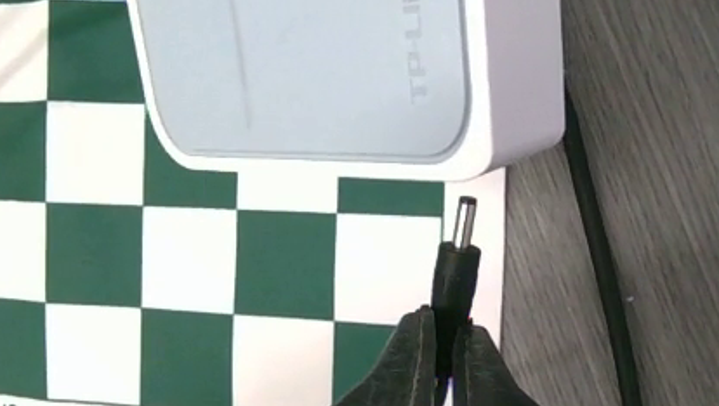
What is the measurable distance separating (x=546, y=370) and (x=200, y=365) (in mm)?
123

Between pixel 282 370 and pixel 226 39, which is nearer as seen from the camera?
pixel 226 39

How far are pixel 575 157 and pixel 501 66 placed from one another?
150 millimetres

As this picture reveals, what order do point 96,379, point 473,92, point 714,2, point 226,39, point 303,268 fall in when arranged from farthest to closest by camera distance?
point 96,379 → point 303,268 → point 714,2 → point 226,39 → point 473,92

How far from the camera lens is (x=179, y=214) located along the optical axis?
28.1 cm

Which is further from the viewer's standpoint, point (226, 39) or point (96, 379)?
point (96, 379)

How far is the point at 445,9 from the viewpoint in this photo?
0.095m

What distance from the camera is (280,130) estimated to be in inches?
4.62

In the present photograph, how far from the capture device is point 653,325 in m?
0.229

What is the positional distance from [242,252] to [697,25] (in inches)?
6.73

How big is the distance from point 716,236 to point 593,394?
64 mm

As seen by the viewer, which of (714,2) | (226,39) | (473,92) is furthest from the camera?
(714,2)

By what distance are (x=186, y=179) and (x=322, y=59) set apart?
0.595ft

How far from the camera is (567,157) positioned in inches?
9.46

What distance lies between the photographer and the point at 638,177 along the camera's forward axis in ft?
0.766

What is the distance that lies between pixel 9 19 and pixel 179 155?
0.684 feet

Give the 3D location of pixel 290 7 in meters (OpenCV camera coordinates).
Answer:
(-0.009, -0.027, 0.110)

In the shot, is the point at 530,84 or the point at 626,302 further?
the point at 626,302

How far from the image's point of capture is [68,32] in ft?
0.980

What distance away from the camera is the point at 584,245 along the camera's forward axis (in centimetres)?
23.7

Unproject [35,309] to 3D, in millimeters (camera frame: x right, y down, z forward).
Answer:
(-120, 41, 297)

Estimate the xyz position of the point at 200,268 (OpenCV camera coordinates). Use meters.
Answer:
(-0.056, 0.024, 0.277)

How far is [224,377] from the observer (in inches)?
10.73
